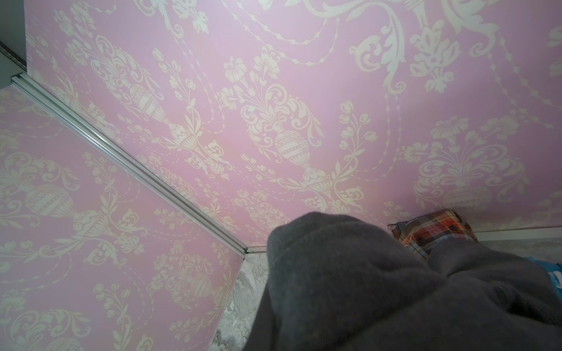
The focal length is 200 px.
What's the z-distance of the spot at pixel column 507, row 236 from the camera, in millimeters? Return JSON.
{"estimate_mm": 438}
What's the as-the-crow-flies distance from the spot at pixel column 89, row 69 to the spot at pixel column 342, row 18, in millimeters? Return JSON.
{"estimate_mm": 605}
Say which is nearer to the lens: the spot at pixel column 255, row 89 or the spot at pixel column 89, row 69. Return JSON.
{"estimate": "spot at pixel column 255, row 89"}
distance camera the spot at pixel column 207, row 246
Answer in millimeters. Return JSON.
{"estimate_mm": 887}
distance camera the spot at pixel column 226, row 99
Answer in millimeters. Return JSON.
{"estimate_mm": 430}
